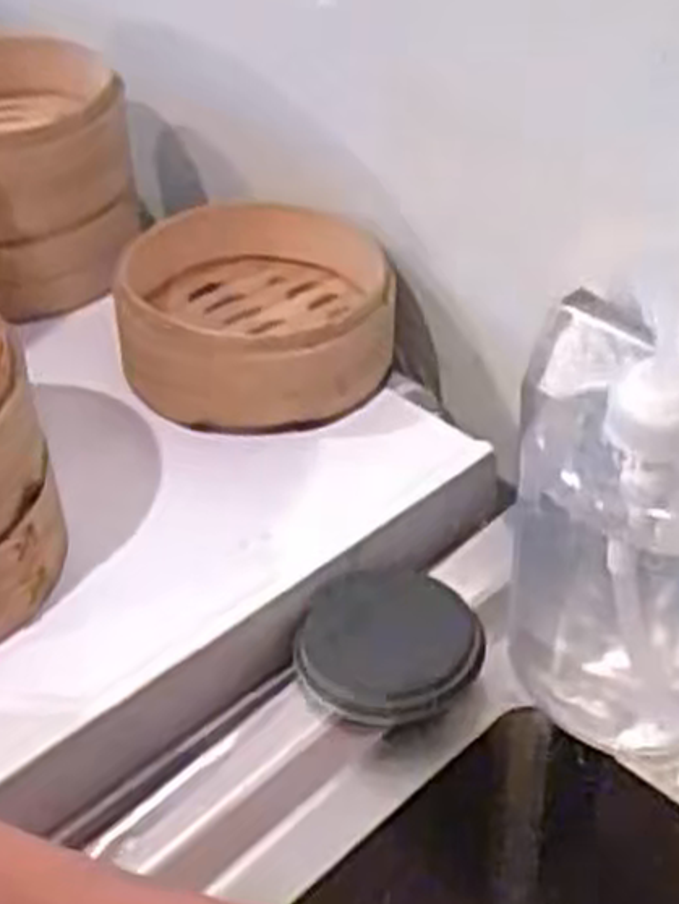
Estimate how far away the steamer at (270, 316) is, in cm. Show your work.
Endpoints: (115, 316), (395, 316)
Actual span ≈ 14.9 cm
Apparent span = 395 − 115 = 280 px
Focal length ≈ 1280 px
Distance = focal length × actual span ÷ apparent span = 1280 × 14.9 ÷ 280 = 68.1 cm
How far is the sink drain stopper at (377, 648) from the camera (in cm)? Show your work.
Endpoints: (292, 646), (485, 646)
Actual span ≈ 8.6 cm
Apparent span = 485 − 292 = 193 px
Distance = focal length × actual span ÷ apparent span = 1280 × 8.6 ÷ 193 = 57.0 cm
